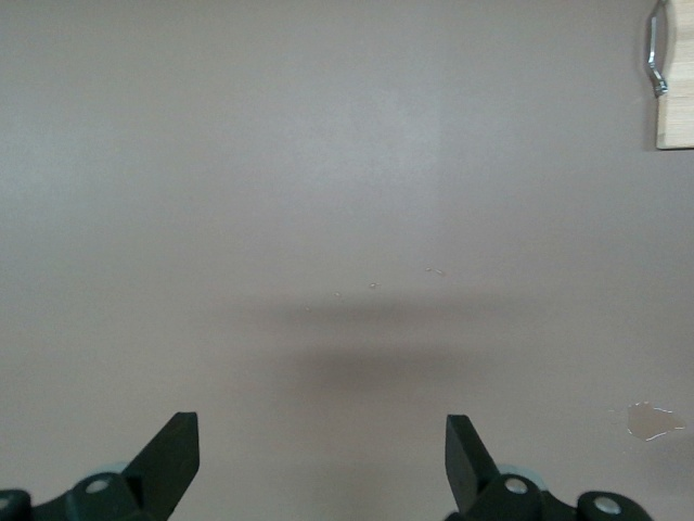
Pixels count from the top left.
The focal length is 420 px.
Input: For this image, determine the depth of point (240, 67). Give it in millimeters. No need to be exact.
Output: 516 millimeters
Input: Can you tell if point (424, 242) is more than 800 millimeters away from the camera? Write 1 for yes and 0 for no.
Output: 0
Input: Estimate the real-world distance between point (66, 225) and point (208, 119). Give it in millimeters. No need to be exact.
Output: 243 millimeters
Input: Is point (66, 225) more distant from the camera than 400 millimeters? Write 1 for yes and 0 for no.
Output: 1
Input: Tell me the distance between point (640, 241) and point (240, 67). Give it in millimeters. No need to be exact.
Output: 532 millimeters
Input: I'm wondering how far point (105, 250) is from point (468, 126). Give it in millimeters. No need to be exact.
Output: 497 millimeters
